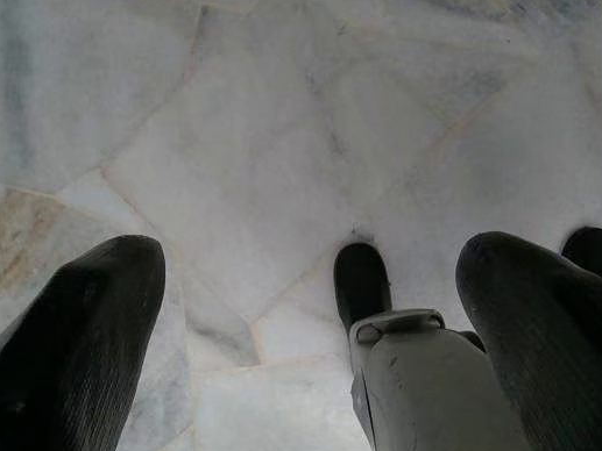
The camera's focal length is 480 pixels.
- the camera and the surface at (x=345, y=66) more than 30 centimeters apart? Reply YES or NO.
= YES
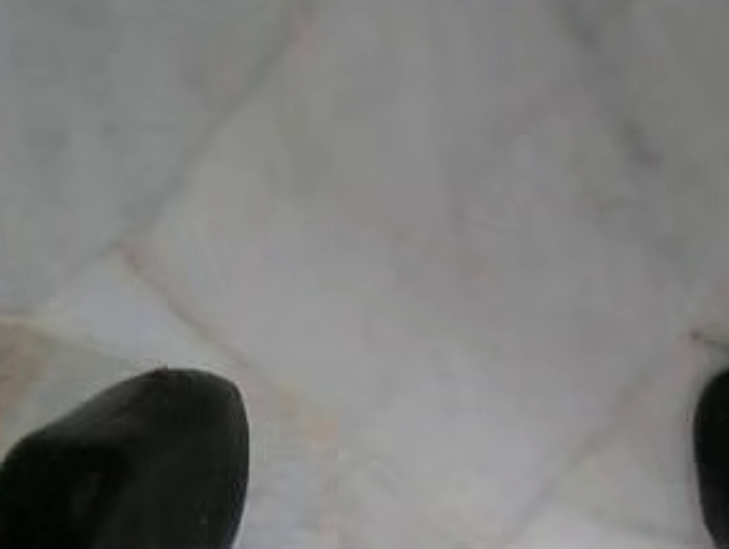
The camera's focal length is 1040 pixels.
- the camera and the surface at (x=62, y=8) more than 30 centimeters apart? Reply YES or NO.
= YES
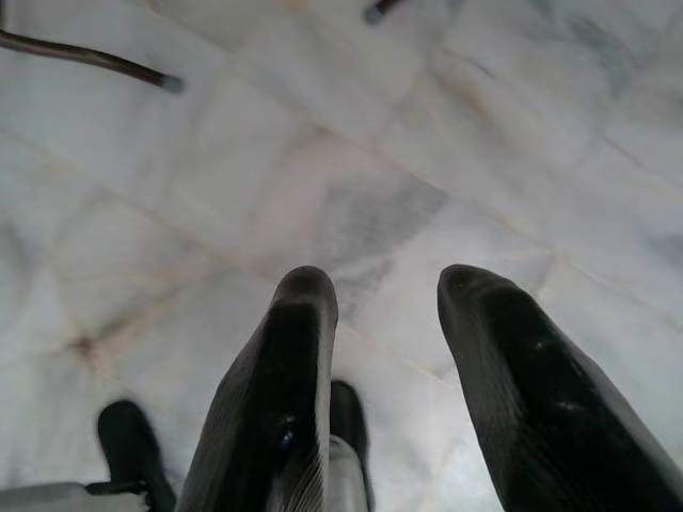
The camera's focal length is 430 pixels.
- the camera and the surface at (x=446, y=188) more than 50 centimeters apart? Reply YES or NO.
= YES
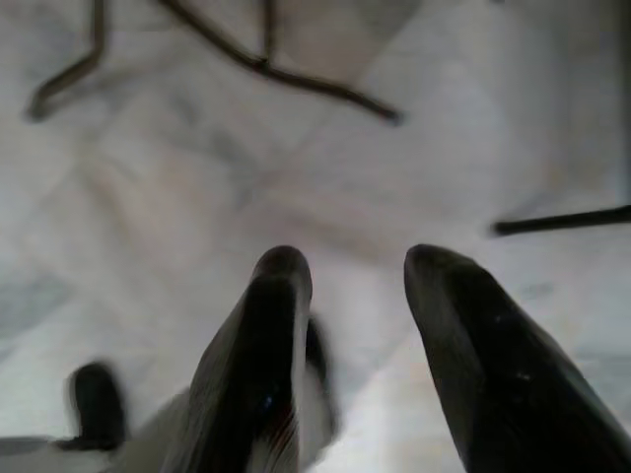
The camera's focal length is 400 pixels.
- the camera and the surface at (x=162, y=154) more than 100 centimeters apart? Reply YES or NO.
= NO
